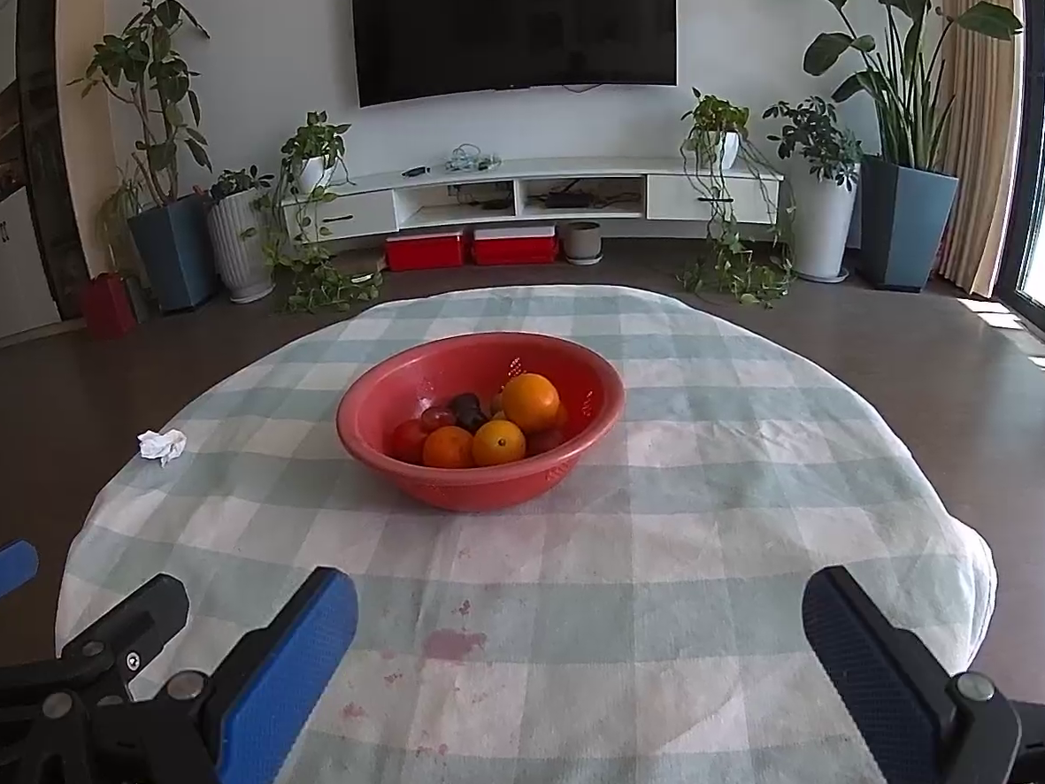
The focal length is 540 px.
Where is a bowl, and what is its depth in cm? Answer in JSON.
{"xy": [426, 374], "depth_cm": 43.0}
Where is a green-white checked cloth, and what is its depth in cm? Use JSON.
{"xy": [583, 730], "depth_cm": 22.0}
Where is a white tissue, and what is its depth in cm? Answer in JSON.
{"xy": [156, 446], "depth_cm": 38.1}
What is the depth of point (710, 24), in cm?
178.3
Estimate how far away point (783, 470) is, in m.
0.37
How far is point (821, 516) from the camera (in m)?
0.33
